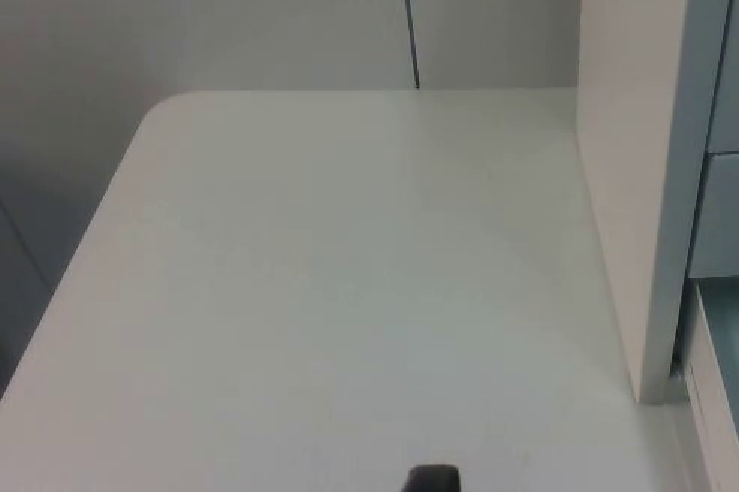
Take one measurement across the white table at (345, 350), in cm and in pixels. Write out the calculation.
Actual size ≈ 35.3 cm
Endpoints: (29, 350), (620, 350)
Size in the image = 620 - 29 = 591 px
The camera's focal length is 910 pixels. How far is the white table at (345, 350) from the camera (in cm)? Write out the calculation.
Depth = focal length · actual size / size in the image = 910 · 35.3 / 591 = 54.4 cm
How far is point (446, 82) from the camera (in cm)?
73.7
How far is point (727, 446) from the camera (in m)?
0.451
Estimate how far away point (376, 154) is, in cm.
68.6
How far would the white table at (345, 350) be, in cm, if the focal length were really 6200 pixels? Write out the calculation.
Depth = focal length · actual size / size in the image = 6200 · 35.3 / 591 = 370.3 cm
